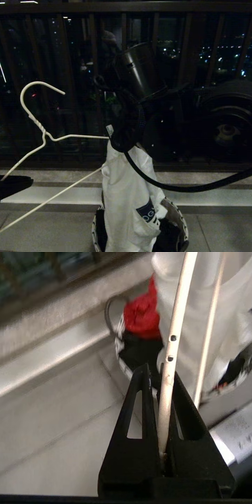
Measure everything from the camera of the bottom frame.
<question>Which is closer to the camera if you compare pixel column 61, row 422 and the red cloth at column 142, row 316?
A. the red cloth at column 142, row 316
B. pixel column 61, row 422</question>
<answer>A</answer>
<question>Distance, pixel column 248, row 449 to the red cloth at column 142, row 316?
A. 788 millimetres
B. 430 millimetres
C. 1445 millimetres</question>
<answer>B</answer>
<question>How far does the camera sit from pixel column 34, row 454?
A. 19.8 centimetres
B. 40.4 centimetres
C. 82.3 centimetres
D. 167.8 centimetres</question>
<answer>C</answer>
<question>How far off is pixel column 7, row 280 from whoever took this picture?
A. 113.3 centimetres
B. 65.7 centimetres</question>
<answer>B</answer>
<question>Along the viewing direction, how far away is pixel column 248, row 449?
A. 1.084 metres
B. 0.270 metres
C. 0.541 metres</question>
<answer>C</answer>
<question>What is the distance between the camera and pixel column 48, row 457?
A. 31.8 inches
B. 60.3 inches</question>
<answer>A</answer>
